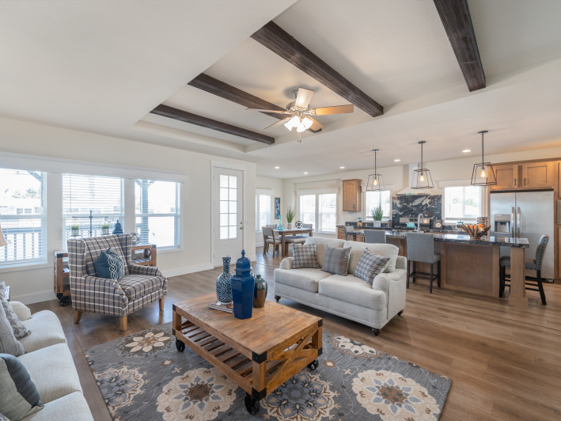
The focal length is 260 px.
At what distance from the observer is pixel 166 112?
3.36m

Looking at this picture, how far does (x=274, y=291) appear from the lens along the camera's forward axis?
11.7ft

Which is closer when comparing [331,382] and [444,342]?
[331,382]

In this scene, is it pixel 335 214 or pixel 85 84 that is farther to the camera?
pixel 335 214

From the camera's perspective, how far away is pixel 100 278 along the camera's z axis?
2.78 m

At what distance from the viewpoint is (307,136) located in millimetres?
4277

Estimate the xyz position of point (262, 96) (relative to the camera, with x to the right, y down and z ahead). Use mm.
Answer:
(-224, -1353, 3083)

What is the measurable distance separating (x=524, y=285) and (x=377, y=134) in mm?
2794

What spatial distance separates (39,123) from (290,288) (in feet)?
13.4

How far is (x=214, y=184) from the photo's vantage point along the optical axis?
5.46 m

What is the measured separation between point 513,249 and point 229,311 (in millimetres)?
3877

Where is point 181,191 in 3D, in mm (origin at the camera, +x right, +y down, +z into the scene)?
(-1928, -375, 4965)

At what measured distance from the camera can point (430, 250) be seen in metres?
4.08

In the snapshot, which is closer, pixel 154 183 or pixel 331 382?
pixel 331 382

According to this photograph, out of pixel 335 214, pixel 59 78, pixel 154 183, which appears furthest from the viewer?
pixel 335 214

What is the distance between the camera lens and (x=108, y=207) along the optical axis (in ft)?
13.4

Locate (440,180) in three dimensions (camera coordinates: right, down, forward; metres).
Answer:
(3.75, -0.70, 6.36)

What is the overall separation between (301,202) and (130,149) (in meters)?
6.07

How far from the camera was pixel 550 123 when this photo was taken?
3.73 meters

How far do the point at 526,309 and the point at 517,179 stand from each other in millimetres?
2888

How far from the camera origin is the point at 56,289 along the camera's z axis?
3.31 metres

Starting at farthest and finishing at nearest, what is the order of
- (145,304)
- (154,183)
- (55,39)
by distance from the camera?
(154,183), (145,304), (55,39)

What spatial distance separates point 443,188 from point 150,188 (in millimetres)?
6437
